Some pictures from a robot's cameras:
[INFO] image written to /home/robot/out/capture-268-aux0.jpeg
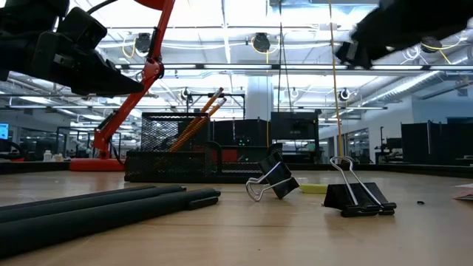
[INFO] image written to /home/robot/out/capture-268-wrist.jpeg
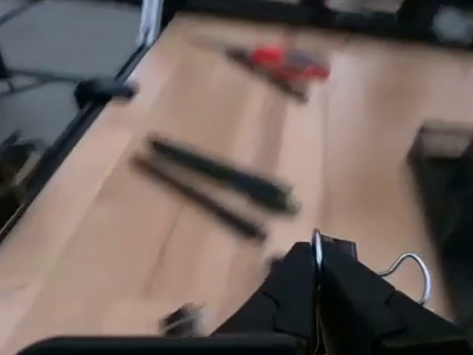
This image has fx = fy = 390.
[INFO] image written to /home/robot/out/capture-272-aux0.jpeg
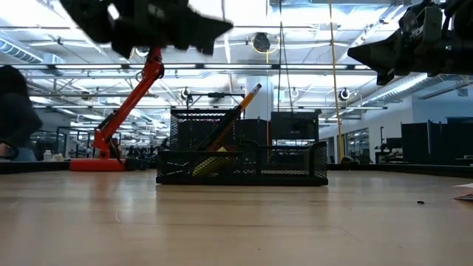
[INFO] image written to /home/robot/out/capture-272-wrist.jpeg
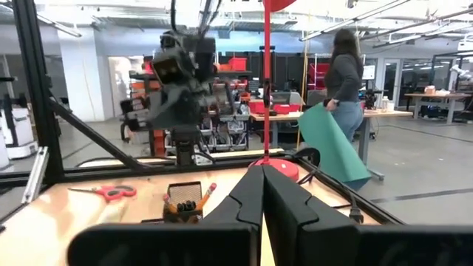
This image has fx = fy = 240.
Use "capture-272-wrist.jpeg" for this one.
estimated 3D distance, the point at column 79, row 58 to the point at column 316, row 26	488.1 centimeters
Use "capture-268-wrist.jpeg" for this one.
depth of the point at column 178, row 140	36.1 centimeters
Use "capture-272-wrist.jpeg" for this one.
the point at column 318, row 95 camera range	313.6 centimeters
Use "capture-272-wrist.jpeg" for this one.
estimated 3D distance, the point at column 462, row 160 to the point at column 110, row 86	620.0 centimeters
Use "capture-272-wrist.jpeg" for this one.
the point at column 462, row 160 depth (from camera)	321.8 centimeters
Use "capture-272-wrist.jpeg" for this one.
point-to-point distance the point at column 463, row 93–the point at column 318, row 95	412.7 centimeters
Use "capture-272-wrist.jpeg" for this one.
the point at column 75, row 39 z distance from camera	472.3 centimeters
